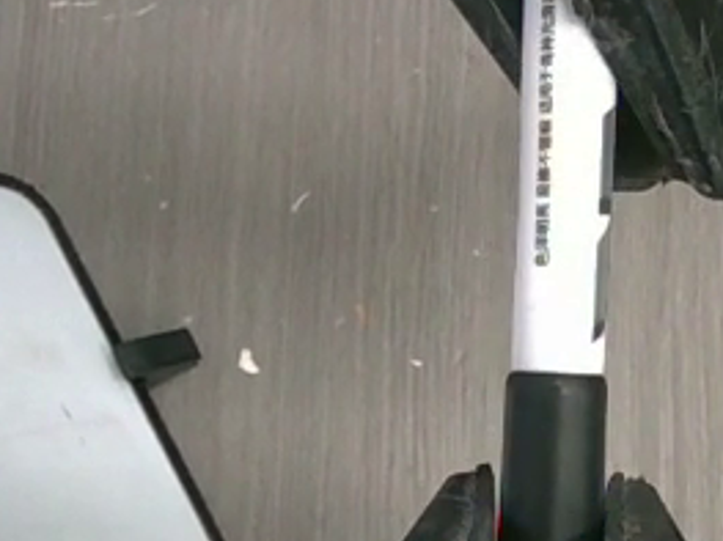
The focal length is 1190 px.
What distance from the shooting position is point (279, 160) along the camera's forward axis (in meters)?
0.475

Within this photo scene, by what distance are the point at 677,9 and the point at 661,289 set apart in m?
0.362

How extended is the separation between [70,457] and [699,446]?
0.762 ft

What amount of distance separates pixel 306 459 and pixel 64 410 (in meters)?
0.093

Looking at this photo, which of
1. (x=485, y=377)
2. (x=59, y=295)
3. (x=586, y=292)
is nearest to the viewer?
(x=586, y=292)

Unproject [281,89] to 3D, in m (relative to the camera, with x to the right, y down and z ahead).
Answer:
(-0.028, -0.070, 0.481)

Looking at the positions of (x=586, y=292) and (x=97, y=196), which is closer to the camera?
(x=586, y=292)

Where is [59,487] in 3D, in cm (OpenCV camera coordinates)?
(-9.3, 6.9, 38.8)

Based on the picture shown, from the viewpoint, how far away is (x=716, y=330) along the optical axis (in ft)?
1.517

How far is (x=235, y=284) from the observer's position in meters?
0.465

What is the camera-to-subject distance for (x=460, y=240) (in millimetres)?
469

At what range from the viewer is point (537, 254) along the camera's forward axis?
122 mm

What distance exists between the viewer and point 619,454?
452 mm

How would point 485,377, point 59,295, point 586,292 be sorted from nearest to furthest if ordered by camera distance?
1. point 586,292
2. point 59,295
3. point 485,377

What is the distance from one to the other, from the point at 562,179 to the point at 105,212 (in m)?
0.366

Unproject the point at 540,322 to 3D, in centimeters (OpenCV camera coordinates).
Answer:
(1.9, 0.5, 12.1)

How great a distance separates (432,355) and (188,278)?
9.6cm

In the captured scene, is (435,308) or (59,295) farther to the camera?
(435,308)

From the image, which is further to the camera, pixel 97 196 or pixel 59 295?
pixel 97 196

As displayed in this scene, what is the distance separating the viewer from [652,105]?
12.4 cm

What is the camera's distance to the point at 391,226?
470 millimetres

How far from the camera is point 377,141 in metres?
0.477

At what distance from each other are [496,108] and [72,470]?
21.3 centimetres
